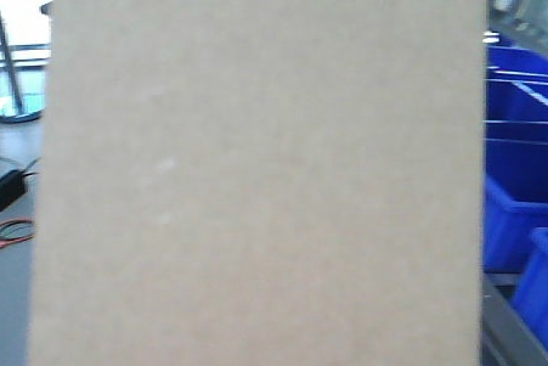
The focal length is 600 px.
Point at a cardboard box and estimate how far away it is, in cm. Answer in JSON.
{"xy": [252, 243], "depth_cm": 7.5}
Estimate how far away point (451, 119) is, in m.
0.077
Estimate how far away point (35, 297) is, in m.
0.075
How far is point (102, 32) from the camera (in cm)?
7.7
